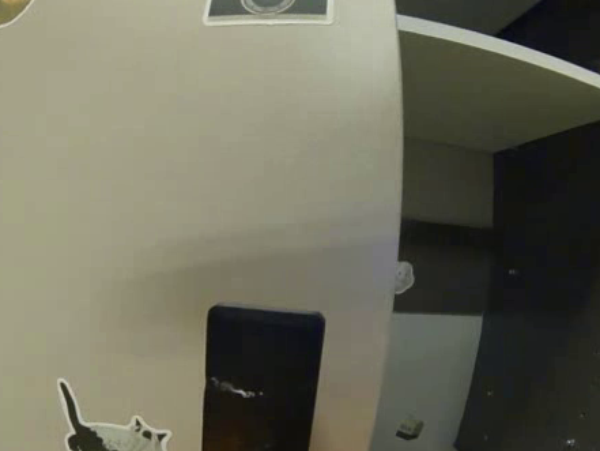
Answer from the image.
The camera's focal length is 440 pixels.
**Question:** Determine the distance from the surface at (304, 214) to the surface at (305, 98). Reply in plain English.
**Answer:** A string stretched from the surface at (304, 214) to the surface at (305, 98) would measure 0.048 metres.

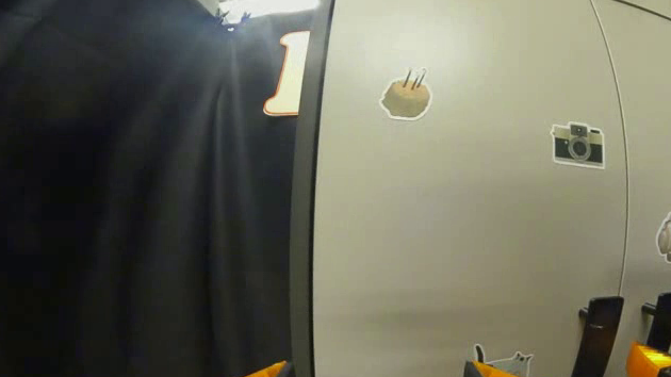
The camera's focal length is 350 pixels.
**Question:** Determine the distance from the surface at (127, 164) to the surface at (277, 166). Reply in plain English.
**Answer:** A string stretched from the surface at (127, 164) to the surface at (277, 166) would measure 0.385 metres.

